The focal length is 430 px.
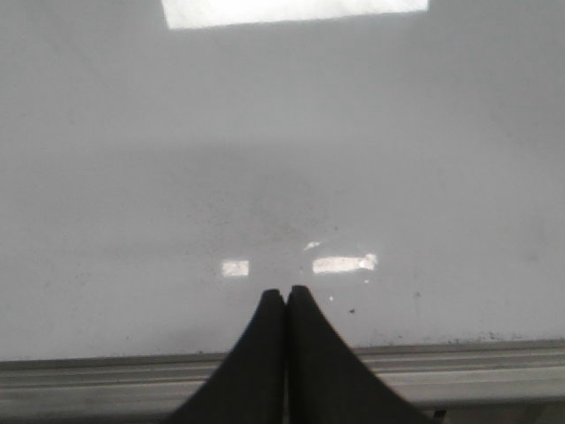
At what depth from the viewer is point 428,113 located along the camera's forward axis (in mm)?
170

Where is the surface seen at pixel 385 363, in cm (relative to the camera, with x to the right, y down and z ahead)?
(3.5, 5.2, 15.0)

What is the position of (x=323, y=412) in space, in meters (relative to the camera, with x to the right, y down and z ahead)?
(0.006, 0.028, 0.062)

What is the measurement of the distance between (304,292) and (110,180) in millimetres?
95

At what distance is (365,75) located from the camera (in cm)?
17.0

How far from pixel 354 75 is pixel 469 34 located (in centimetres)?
4.8

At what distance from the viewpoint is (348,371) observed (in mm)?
76

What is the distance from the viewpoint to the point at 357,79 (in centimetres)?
17.0

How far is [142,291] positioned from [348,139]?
98 millimetres

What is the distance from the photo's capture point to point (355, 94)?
6.68 inches

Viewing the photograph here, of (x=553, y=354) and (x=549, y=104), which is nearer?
(x=553, y=354)

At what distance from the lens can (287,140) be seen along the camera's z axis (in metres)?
0.169

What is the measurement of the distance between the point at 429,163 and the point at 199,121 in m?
0.091

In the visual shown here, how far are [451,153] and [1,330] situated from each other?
7.13 inches

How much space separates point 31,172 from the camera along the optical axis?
166mm

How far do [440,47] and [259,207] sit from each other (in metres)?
0.095

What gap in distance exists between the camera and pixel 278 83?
0.169m

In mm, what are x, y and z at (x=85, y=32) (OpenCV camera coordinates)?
(-75, -69, 167)

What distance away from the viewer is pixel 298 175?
0.553ft
